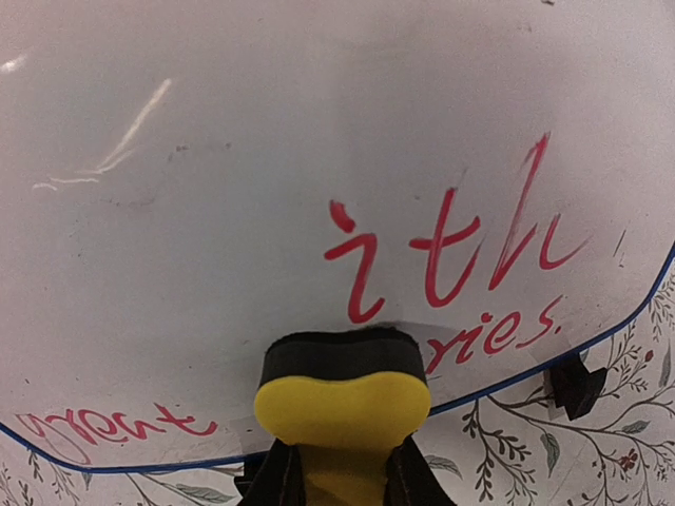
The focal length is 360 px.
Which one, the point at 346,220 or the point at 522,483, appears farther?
the point at 522,483

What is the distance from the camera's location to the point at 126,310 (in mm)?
70

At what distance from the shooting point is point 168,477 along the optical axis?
13.7cm

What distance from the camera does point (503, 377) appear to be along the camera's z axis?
128 mm

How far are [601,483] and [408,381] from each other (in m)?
0.196

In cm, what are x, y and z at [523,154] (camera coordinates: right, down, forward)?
(3.9, -2.1, 6.8)

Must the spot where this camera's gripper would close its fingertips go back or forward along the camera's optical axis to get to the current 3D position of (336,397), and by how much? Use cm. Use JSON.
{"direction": "back", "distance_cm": 2.2}

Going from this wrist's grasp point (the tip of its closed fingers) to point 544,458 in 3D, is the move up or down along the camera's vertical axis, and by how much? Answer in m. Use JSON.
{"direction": "down", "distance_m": 0.057}

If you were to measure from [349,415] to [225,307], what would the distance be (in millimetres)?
36

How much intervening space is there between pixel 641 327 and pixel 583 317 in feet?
0.338

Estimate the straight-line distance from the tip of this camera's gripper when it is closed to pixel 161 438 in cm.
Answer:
6.7

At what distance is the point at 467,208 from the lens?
73 millimetres

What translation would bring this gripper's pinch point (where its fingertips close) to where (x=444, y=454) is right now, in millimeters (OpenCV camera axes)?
(49, 44, 54)

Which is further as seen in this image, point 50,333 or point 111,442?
point 111,442

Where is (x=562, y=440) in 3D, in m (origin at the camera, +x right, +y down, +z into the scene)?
(0.121, 0.102, 0.150)

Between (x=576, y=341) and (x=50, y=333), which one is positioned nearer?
(x=50, y=333)

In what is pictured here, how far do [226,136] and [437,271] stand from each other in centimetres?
5.5

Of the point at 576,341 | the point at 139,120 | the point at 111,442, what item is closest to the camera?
the point at 139,120

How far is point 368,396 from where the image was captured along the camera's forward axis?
0.071m

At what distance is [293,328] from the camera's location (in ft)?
0.272

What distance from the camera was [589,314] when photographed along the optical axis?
0.401 ft

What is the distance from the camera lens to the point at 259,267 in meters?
0.071

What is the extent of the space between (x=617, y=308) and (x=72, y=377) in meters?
0.209

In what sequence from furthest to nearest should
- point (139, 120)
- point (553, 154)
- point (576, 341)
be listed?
1. point (576, 341)
2. point (553, 154)
3. point (139, 120)

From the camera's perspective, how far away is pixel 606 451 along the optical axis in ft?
0.488

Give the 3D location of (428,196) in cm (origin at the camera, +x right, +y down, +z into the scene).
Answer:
(1.8, -1.1, 6.9)

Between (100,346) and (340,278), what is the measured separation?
6.2 centimetres
